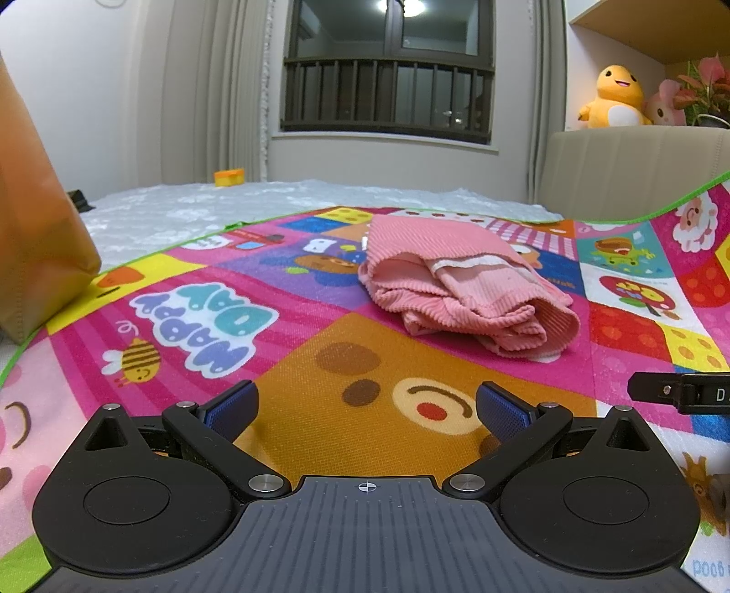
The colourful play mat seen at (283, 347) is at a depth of 22.2 centimetres.
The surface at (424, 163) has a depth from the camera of 197.8 centimetres.
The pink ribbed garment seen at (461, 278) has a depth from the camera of 25.7 centimetres.
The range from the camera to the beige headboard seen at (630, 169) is 59.1 centimetres.
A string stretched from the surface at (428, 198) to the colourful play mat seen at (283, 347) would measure 85.3 centimetres.
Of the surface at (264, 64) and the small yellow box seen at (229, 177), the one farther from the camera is the surface at (264, 64).
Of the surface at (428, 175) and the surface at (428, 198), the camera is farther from the surface at (428, 175).
